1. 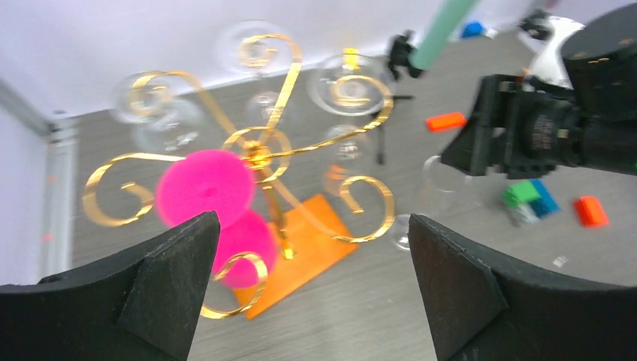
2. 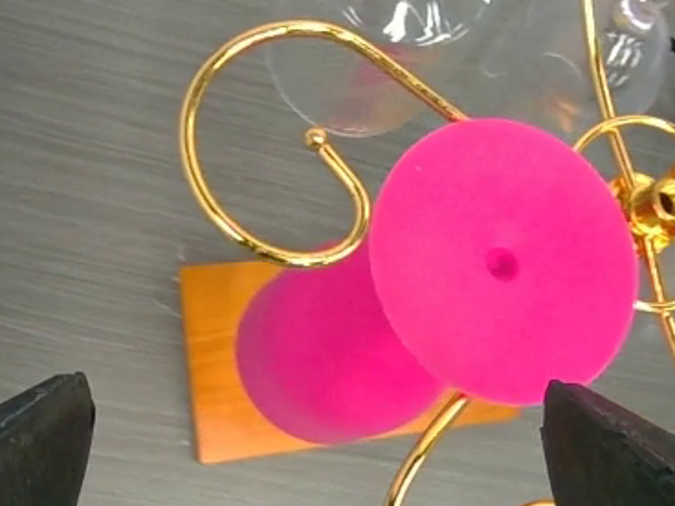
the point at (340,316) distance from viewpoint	256 millimetres.
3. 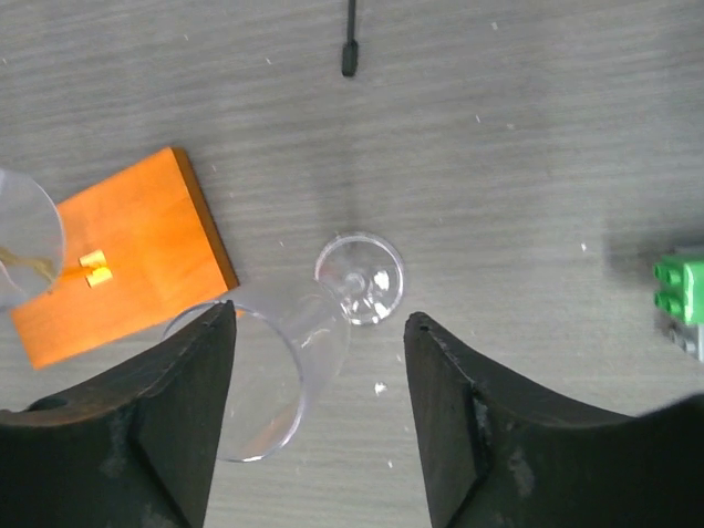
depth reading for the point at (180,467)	89 millimetres.
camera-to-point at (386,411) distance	363 millimetres.
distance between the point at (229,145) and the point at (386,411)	234 millimetres.
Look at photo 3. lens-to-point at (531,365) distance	335 millimetres.
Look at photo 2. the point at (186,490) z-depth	475 millimetres.
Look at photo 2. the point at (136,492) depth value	468 millimetres.
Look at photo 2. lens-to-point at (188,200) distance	515 millimetres.
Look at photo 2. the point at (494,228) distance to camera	205 millimetres.
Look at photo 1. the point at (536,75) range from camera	306 millimetres.
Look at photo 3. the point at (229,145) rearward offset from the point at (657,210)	53 millimetres.
